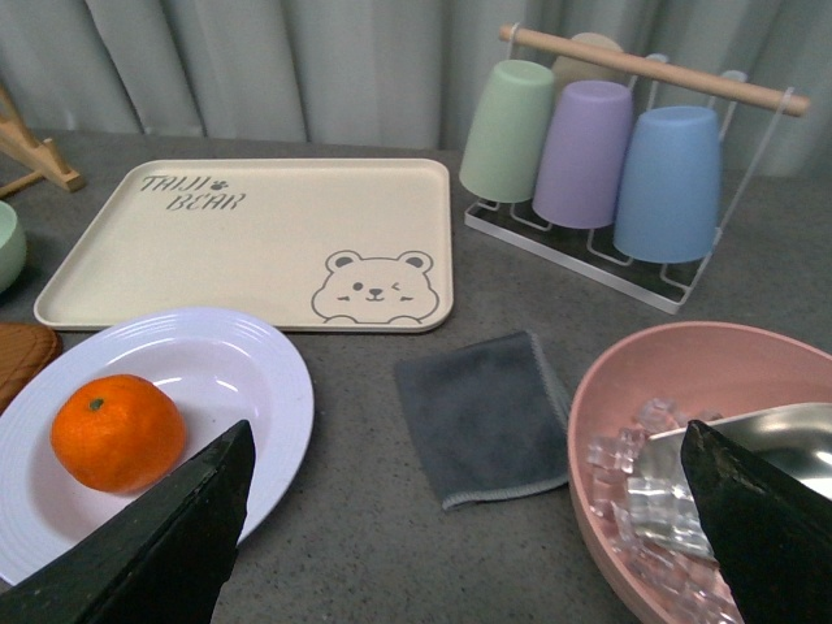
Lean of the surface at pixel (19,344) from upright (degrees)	79
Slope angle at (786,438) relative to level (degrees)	32
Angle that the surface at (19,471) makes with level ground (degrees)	16
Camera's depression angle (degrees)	46
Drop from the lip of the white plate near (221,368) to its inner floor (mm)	33
